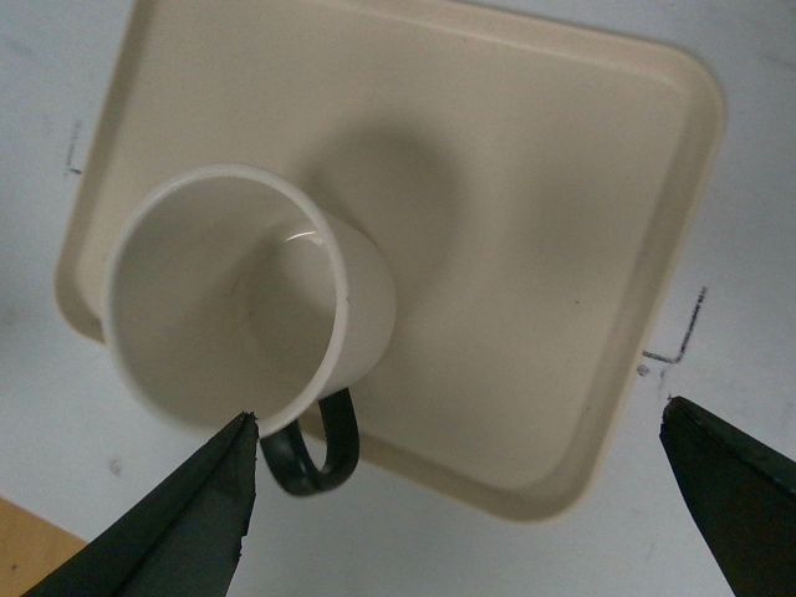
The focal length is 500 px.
Q: How far away along the pointing direction is the mug from the gripper fingertips? A rough figure will do. Answer in a sentence.
A: Only counting the approach direction, the mug is forward of the fingertip plane by 15 centimeters.
Q: Whether the mug is to the gripper's right. (yes/no)
A: No.
